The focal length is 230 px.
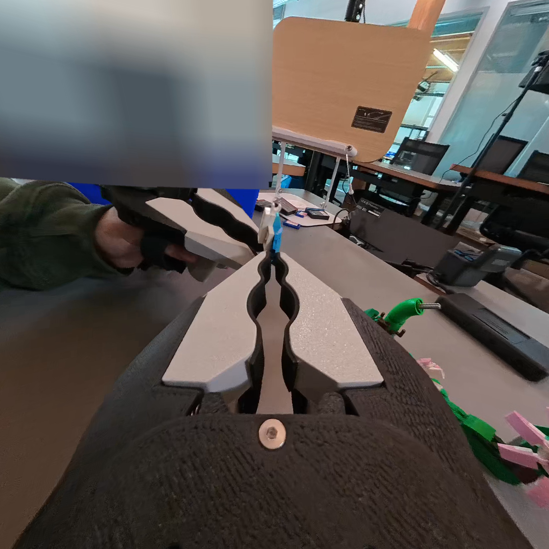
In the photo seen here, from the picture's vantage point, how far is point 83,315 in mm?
214

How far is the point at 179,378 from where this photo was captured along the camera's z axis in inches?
2.58

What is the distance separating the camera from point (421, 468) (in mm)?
45

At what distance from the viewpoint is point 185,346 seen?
0.246 feet

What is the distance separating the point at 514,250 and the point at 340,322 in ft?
1.49

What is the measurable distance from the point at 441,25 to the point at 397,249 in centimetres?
440.9

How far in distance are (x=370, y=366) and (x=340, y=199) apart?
10.736 ft

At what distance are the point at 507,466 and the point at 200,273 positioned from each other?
266 millimetres

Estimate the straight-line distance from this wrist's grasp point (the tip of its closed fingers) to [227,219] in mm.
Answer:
64

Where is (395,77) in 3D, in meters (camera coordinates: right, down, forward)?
(0.238, -0.387, 0.451)

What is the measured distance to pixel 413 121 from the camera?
374.0 cm

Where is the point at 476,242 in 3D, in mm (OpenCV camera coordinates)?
(2541, -400, 2893)

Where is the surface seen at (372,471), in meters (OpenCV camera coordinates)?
(0.019, 0.038, 0.045)

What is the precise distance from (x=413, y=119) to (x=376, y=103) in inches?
174.00

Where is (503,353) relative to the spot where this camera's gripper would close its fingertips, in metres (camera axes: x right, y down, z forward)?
(0.275, 0.108, 0.123)

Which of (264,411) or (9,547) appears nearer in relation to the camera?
(9,547)

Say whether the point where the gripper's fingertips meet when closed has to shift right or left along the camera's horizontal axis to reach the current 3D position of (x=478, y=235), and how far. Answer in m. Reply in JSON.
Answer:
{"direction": "right", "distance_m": 2.686}

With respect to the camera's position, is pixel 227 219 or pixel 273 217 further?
pixel 227 219

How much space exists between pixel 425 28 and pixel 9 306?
3.33 m

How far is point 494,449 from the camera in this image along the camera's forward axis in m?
0.17

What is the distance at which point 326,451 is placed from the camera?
0.156ft

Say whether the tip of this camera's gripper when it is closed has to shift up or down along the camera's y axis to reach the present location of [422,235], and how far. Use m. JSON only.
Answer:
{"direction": "up", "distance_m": 0.072}

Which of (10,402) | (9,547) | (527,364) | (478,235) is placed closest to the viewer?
(9,547)

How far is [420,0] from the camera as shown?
2038mm

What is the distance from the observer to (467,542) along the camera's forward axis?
0.122 feet

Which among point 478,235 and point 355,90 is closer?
point 355,90

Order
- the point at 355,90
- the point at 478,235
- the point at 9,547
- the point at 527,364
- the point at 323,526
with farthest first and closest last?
the point at 478,235 > the point at 355,90 > the point at 527,364 > the point at 9,547 > the point at 323,526
